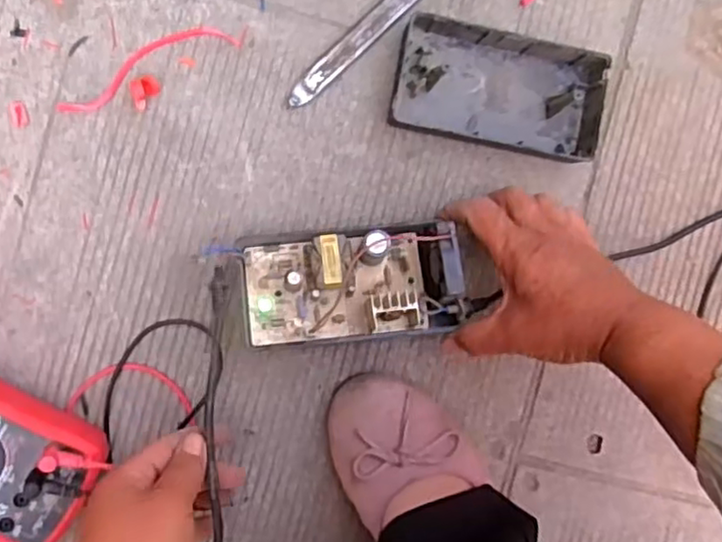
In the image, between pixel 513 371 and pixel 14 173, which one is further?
pixel 513 371

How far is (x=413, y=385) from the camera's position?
0.50 meters

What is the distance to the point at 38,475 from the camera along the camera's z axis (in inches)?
16.06

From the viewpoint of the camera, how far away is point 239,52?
1.498ft

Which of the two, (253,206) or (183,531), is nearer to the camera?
(183,531)

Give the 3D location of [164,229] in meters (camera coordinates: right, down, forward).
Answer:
(-0.143, -0.030, 0.459)

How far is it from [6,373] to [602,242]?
45.4cm

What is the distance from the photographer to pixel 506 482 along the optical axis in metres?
0.52

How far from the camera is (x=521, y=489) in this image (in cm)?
52.3

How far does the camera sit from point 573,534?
534 mm

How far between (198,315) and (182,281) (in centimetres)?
2.7

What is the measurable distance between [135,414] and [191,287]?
101 mm

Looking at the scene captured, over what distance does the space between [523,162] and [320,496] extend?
29.6cm

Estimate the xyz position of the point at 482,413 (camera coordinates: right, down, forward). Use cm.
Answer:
(9.1, 10.9, 50.9)

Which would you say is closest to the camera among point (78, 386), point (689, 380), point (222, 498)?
point (689, 380)

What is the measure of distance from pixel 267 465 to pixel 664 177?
0.38 metres

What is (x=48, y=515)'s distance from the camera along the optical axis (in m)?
0.43

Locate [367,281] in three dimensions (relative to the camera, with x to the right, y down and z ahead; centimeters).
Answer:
(0.4, 0.7, 46.7)

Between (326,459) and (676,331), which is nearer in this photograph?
(676,331)

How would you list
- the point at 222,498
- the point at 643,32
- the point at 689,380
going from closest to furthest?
1. the point at 689,380
2. the point at 222,498
3. the point at 643,32

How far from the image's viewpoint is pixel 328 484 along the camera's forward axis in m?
0.49

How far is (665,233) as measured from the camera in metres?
0.52

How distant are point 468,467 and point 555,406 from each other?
0.311 ft
